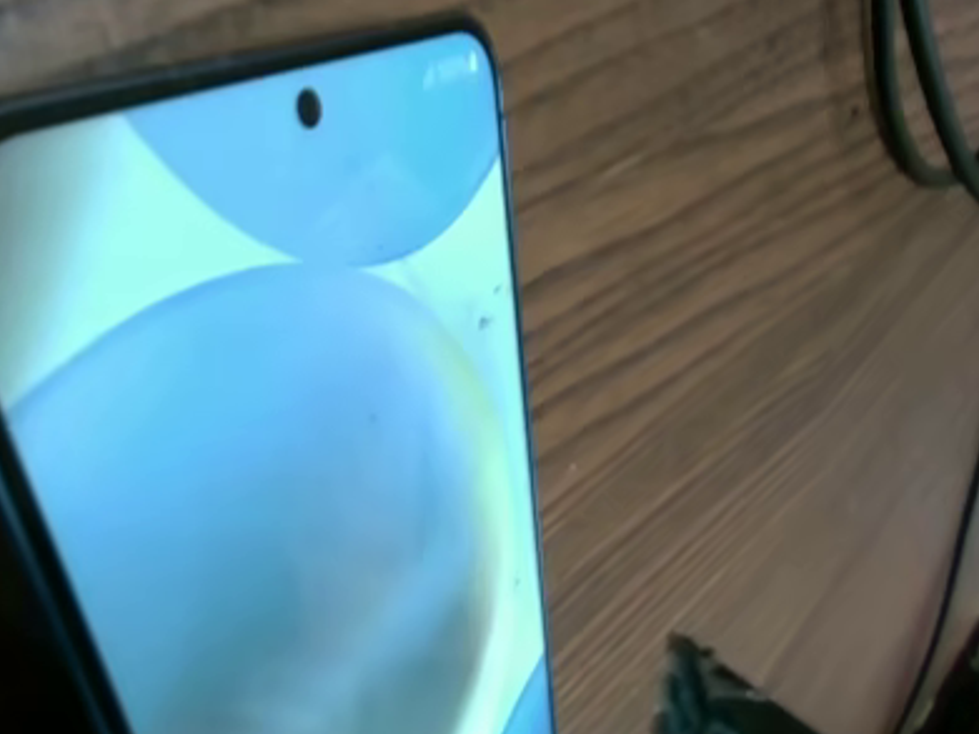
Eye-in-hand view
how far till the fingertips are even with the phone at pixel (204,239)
0.5 cm
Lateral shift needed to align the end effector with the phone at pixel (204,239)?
left by 2.0 cm
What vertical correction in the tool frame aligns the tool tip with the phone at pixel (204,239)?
up by 5.2 cm
